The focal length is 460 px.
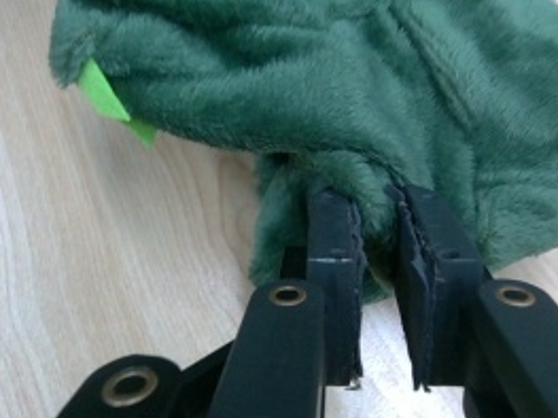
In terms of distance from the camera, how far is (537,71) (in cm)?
10.4

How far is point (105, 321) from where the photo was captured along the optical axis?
0.147m

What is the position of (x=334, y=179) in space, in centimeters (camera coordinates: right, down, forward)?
(1.1, -0.6, 9.3)

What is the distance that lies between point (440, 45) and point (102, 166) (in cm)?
11.7

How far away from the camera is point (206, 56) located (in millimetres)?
95

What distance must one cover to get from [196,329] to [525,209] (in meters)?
0.101

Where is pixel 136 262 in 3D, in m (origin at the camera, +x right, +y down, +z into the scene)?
(-0.044, 0.017, 0.153)

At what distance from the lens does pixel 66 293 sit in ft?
0.489

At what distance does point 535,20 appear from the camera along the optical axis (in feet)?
0.343

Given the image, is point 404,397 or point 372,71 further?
point 404,397

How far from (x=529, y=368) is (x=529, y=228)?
50mm

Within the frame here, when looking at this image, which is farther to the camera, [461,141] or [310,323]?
[461,141]

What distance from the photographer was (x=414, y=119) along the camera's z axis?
0.099m

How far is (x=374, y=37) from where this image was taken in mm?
105

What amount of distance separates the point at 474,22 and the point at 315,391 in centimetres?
9.4

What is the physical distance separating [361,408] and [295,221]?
74mm

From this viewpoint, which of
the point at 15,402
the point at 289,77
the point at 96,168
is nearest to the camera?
the point at 289,77

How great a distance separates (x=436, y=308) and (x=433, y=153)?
39 mm

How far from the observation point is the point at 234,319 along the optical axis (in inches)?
5.80

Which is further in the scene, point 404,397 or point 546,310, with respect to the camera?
point 404,397

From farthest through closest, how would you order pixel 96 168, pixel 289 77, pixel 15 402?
pixel 96 168 → pixel 15 402 → pixel 289 77

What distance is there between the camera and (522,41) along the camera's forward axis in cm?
10.3

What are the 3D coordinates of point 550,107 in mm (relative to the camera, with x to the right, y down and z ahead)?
(66, -25, 104)
